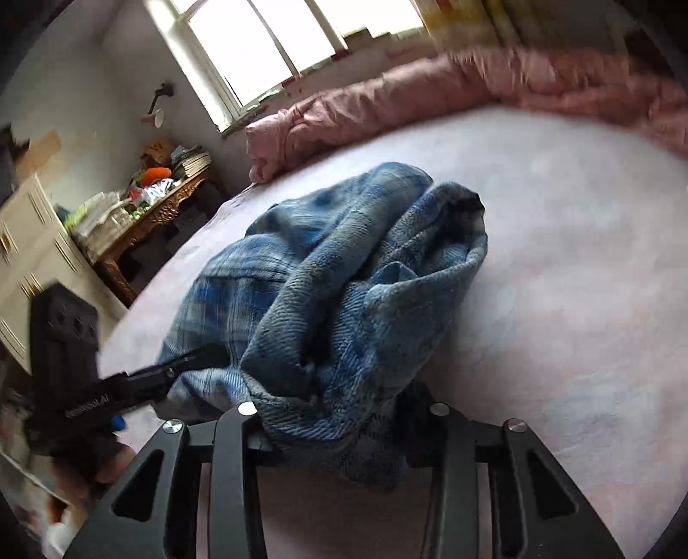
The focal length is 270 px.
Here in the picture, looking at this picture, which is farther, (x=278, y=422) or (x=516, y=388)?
(x=516, y=388)

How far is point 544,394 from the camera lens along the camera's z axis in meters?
0.099

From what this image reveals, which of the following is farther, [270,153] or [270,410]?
[270,153]

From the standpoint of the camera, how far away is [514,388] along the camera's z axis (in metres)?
0.111

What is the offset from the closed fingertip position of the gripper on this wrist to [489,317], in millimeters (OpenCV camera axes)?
(93, -19, 21)

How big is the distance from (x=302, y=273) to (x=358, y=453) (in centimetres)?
7.2

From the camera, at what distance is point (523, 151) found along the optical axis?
300 millimetres

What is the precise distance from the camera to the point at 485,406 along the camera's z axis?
0.113 metres

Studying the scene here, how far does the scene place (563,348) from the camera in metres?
0.108

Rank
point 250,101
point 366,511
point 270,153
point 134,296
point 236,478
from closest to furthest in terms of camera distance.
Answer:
point 236,478 < point 366,511 < point 270,153 < point 134,296 < point 250,101

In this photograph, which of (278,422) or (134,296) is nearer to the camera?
(278,422)

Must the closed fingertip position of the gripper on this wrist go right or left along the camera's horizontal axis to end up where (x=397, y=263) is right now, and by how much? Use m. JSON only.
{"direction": "right", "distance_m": 0.019}

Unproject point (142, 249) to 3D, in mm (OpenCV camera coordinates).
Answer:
(-1271, -261, 1312)

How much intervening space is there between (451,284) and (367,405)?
0.049 m

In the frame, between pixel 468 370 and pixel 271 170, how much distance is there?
37.36 inches

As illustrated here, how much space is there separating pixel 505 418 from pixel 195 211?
1.872 m

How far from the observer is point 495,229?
8.19 inches

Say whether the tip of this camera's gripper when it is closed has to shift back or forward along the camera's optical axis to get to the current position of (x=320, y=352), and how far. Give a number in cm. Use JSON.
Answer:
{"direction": "back", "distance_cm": 3.8}

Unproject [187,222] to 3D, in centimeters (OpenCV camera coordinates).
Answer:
(-101.0, -43.8, 146.7)

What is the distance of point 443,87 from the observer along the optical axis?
60.2cm

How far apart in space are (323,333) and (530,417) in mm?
112

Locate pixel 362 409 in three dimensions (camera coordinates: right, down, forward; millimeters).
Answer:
(6, 37, 77)

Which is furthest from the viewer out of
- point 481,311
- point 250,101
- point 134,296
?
point 250,101

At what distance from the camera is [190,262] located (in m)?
0.591

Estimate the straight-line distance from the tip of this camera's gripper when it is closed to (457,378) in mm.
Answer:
64

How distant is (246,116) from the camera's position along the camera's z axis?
3.723 ft

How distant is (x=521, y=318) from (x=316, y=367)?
0.130 meters
